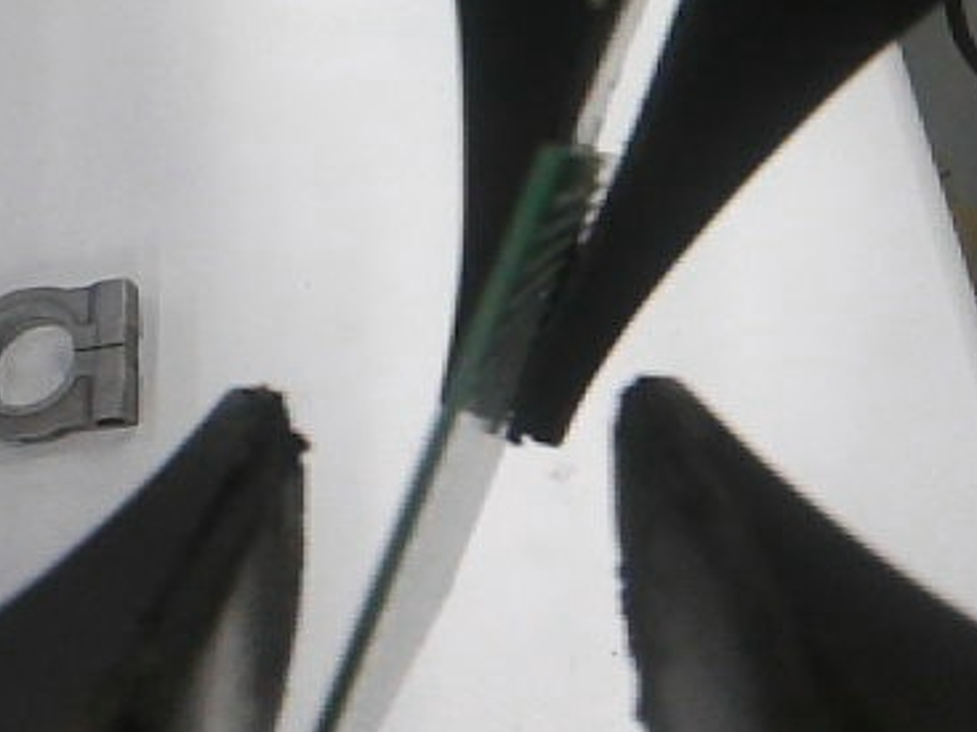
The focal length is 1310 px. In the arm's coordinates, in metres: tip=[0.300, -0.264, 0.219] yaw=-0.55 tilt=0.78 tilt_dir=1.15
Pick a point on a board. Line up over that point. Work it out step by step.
Board: pixel (525, 267)
Where the gripper would land: (518, 675)
Error right in the image ≈ 0.008 m
Error up in the image ≈ 0.027 m
Image right, in the arm's axes = (cos(yaw), sin(yaw)) = (cos(-0.55), sin(-0.55)) = (0.853, -0.523)
Image up, in the arm's axes = (-sin(yaw), cos(yaw)) = (0.523, 0.853)
Move = error right · image right + error up · image up = 0.008 · (0.853, -0.523) + 0.027 · (0.523, 0.853) = (0.021, 0.019) m
Goal = tip + move = (0.300, -0.264) + (0.021, 0.019) = (0.321, -0.245) m
Length of the move = √(0.021² + 0.019²) = 0.028 m
Already lined up (within 0.02 m)? 0.028 ≥ 0.02, so no
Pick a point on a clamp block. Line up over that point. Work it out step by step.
Clamp block: pixel (38, 368)
Where the gripper would land: (518, 675)
Error right in the image ≈ -0.125 m
Error up in the image ≈ 0.072 m
Image right, in the arm's axes = (cos(yaw), sin(yaw)) = (cos(-0.55), sin(-0.55)) = (0.853, -0.523)
Image up, in the arm's axes = (-sin(yaw), cos(yaw)) = (0.523, 0.853)
Move = error right · image right + error up · image up = -0.125 · (0.853, -0.523) + 0.072 · (0.523, 0.853) = (-0.069, 0.127) m
Goal = tip + move = (0.300, -0.264) + (-0.069, 0.127) = (0.231, -0.137) m
Length of the move = √((-0.069)² + 0.127²) = 0.145 m
Already lined up (within 0.02 m)? 0.145 ≥ 0.02, so no
